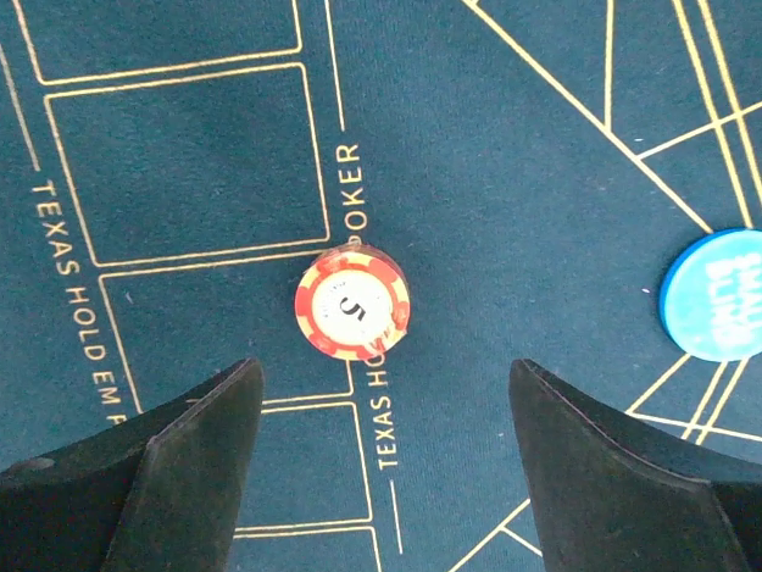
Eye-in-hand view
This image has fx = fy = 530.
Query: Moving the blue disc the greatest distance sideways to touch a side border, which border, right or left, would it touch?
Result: left
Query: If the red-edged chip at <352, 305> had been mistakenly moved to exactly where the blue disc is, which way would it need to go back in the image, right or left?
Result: left
